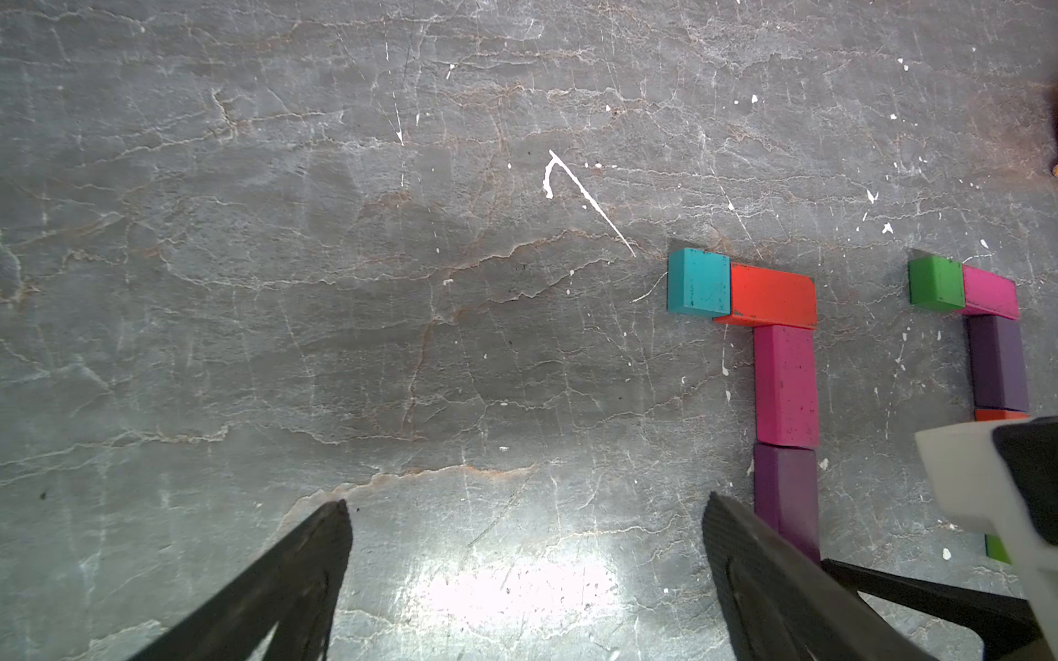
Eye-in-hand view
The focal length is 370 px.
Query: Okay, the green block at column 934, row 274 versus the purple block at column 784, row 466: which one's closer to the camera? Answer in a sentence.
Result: Of the green block at column 934, row 274 and the purple block at column 784, row 466, nearest the camera position is the purple block.
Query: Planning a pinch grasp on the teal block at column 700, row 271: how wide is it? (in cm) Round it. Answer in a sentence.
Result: A grasp on the teal block at column 700, row 271 requires a jaw opening of about 3cm.
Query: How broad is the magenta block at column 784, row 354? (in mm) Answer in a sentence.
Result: In reality, the magenta block at column 784, row 354 is 33mm wide.
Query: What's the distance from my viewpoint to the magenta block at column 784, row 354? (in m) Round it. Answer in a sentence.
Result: From the lens, the magenta block at column 784, row 354 is about 0.20m away.
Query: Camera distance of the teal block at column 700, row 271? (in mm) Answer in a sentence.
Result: Looking through the camera, the teal block at column 700, row 271 is about 195mm away.
